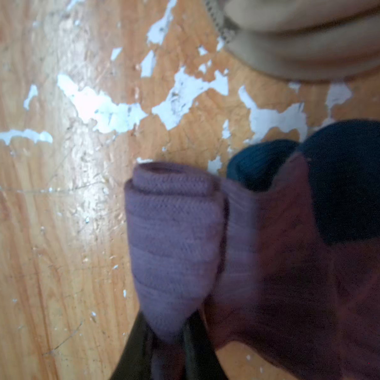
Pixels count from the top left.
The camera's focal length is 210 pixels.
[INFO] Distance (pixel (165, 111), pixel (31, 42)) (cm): 6.0
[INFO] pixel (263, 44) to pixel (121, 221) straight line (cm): 8.8
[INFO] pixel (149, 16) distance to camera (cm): 7.9
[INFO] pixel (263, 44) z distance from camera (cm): 7.4
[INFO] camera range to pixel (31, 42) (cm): 7.8
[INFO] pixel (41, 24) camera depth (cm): 7.7
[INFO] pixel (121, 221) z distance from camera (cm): 10.0
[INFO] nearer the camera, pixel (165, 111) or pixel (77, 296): pixel (165, 111)
